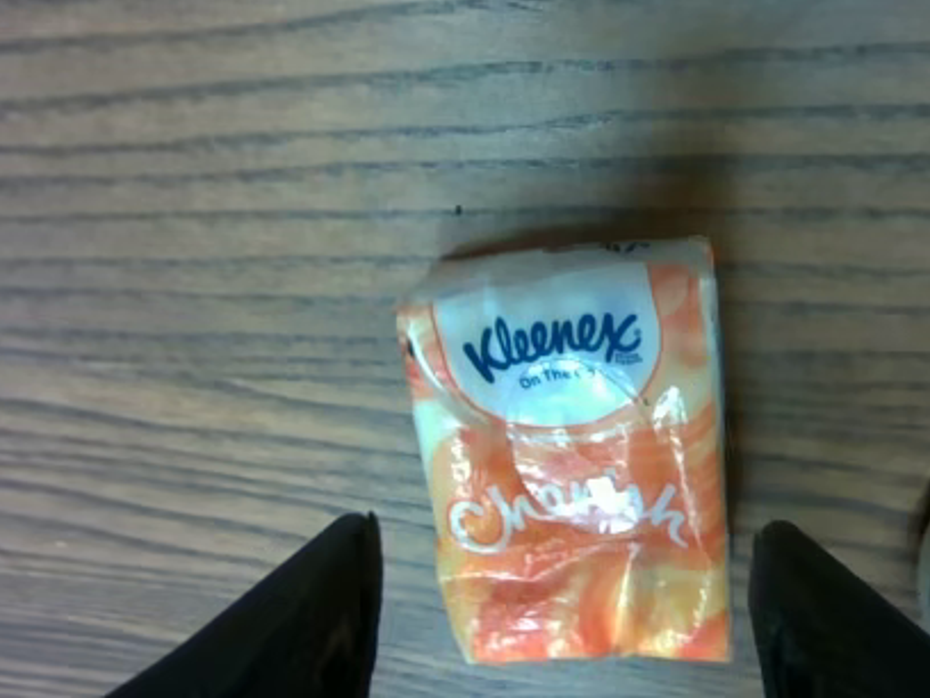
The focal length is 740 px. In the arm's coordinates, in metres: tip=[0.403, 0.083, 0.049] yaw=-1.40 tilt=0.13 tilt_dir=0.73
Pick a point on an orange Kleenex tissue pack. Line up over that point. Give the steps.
Orange Kleenex tissue pack: at (561, 341)
Where the gripper would land: (584, 449)
Error right in the image ≈ -0.004 m
Error up in the image ≈ 0.018 m
Image right, in the arm's axes = (cos(yaw), sin(yaw)) = (cos(-1.40), sin(-1.40)) = (0.170, -0.985)
Image up, in the arm's axes = (-sin(yaw), cos(yaw)) = (0.985, 0.170)
Move = error right * image right + error up * image up = -0.004 * (0.170, -0.985) + 0.018 * (0.985, 0.170) = (0.017, 0.007) m
New position = tip + move = (0.403, 0.083) + (0.017, 0.007) = (0.420, 0.090) m
Distance to move = sqrt(0.017^2 + 0.007^2) = 0.018 m
Lined up before moving (within 0.02 m)? 0.018 < 0.02, so yes
